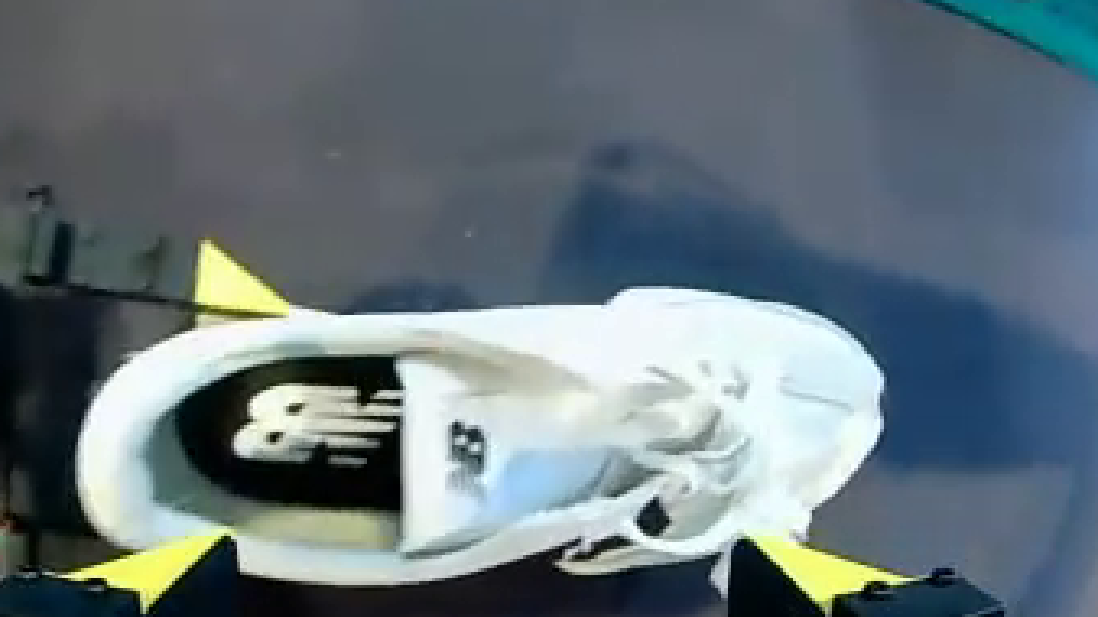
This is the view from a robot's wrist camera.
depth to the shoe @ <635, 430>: 19.1 cm
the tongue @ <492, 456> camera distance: 17.2 cm
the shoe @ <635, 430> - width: 6.8 cm
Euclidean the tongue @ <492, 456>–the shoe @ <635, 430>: 4.5 cm
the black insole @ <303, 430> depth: 21.7 cm
